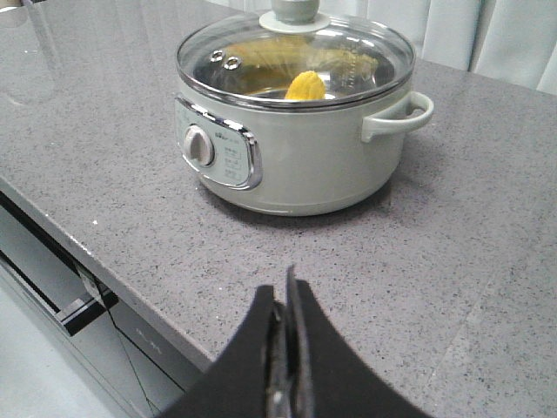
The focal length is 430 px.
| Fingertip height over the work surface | 20.5 cm |
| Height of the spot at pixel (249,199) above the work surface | 3.7 cm |
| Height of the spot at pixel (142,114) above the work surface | 0.0 cm |
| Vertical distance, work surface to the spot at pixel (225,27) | 14.7 cm |
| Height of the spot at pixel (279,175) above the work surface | 7.2 cm |
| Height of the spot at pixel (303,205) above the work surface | 3.6 cm |
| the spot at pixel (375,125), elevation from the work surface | 11.8 cm |
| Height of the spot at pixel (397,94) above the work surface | 13.0 cm |
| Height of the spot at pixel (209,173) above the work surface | 6.0 cm |
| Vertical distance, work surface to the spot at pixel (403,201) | 0.0 cm |
